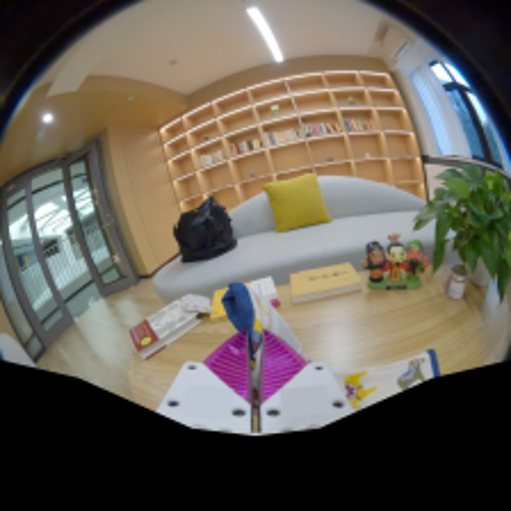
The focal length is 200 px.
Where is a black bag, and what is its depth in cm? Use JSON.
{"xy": [204, 233], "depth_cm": 114.2}
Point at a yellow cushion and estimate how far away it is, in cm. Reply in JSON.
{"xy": [297, 204], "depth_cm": 133.9}
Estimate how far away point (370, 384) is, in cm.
24.0
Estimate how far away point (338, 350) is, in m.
0.348
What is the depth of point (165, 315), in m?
0.557
